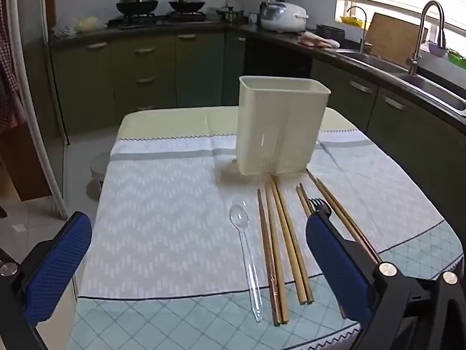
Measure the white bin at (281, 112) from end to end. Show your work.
True span: about 16.8 cm
Edge pixels: (280, 173), (285, 77)
Apparent span = sqrt((285 - 280)^2 + (173 - 77)^2) = 96 px
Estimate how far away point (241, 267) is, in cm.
29.1
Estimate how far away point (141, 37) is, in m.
1.645
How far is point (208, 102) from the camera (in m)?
2.151
